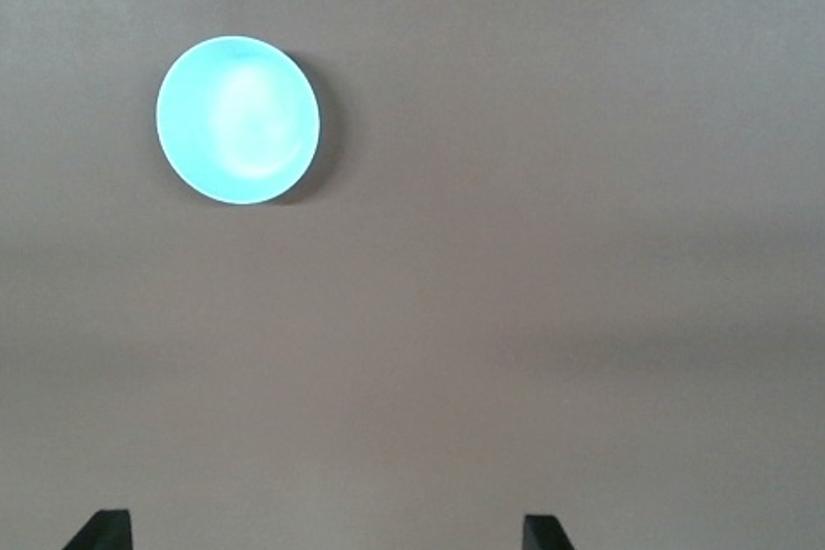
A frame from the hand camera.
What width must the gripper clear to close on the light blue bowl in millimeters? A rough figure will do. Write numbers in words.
One hundred twenty millimetres.
